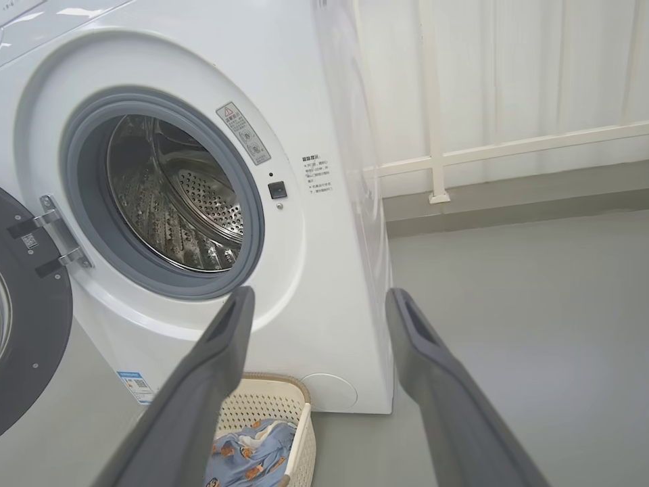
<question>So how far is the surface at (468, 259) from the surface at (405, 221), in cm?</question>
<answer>Roughly 28.4 cm.</answer>
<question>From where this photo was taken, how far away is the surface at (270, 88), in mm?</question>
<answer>About 385 mm from the camera.</answer>
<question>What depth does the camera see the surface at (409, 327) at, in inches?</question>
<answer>About 3.6 in from the camera.</answer>
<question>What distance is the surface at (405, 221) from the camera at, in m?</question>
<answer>I'd estimate 1.262 m.</answer>
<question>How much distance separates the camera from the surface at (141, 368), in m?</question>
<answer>Roughly 0.681 m from the viewpoint.</answer>
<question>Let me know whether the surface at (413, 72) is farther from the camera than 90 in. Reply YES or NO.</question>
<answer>NO.</answer>
